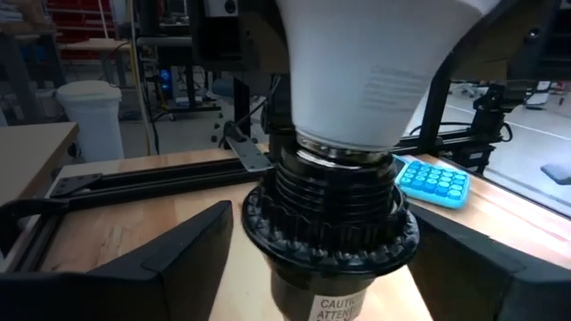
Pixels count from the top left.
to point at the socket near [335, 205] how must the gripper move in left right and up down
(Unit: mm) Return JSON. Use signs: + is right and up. {"right_mm": 1, "up_mm": 22}
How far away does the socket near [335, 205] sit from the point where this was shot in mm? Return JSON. {"estimate_mm": 69}
